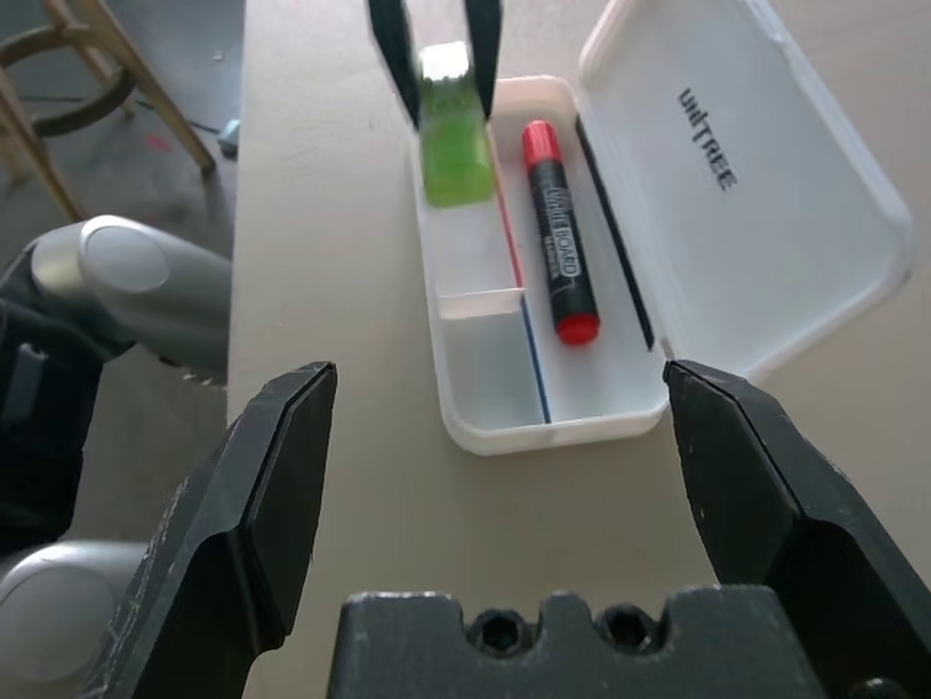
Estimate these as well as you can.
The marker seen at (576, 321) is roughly 0.6 inches across.
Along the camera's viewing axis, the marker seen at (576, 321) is 9.0 inches out.
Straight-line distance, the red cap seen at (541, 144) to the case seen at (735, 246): 4.6 inches.
